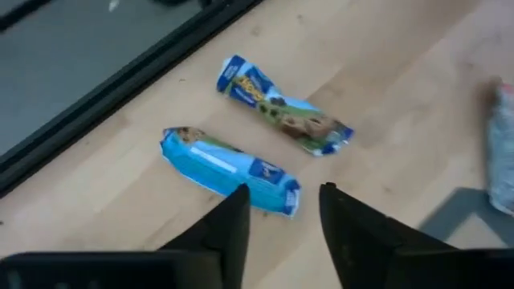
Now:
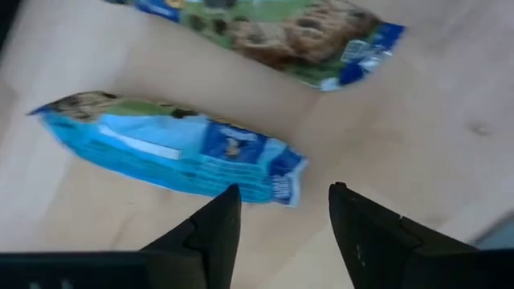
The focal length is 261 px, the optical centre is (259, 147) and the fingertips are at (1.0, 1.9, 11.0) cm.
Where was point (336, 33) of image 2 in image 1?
[326, 127]
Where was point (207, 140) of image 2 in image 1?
[252, 166]
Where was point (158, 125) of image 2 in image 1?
[227, 153]
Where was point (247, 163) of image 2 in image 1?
[272, 183]
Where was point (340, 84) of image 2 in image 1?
[323, 153]
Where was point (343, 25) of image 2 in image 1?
[329, 124]
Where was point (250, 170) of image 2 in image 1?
[273, 187]
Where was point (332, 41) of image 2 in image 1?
[324, 129]
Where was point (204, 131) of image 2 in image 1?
[252, 161]
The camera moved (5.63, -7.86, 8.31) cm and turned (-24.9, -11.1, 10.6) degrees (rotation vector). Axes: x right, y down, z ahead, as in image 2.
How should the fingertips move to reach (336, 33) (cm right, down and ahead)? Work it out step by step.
Match in image 1: (326, 127)
Lens distortion: small
Corrected for the turn = (326, 127) rotated by (24.9, 11.1, -10.6) degrees = (382, -28)
Shift in y = -28 - 33 = -61 px
Pixels from centre = -28 - 147 = -175 px
Depth = (focal length * move down - pixels from centre * move ahead) / shift = (261 * (-7.86) - (-175) * 8.31) / (-61) = (-2051.46 - (-1454.25)) / (-61) = -597.21 / (-61) = 9.8 cm
Right of the camera = (x - centre x) * depth / focal length = (336 - 259) * 9.8 / 261 = 2.9 cm
Down from the camera = (y - centre y) * depth / focal length = (33 - 147) * 9.8 / 261 = -4.3 cm
From the fingertips = (right, down, depth) - fingertips = (2.9, -4.3, 9.8) - (1.0, 1.9, 11.0) = (1.9, -6.2, -1.2) cm
Between the fingers? no
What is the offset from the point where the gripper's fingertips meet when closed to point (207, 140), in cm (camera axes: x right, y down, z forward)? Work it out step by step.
Match in image 1: (252, 166)
Lens distortion: small
Corrected for the turn = (252, 166) rotated by (24.9, 11.1, -10.6) degrees = (297, 44)
Shift in y = 44 - 140 = -96 px
Pixels from centre = 44 - 147 = -103 px
Depth = (focal length * move down - pixels from centre * move ahead) / shift = (261 * (-7.86) - (-103) * 8.31) / (-96) = (-2051.46 - (-855.93)) / (-96) = -1195.53 / (-96) = 12.5 cm
Right of the camera = (x - centre x) * depth / focal length = (207 - 259) * 12.5 / 261 = -2.5 cm
Down from the camera = (y - centre y) * depth / focal length = (140 - 147) * 12.5 / 261 = -0.3 cm
From the fingertips = (right, down, depth) - fingertips = (-2.5, -0.3, 12.5) - (1.0, 1.9, 11.0) = (-3.5, -2.2, 1.5) cm
Between the fingers? no
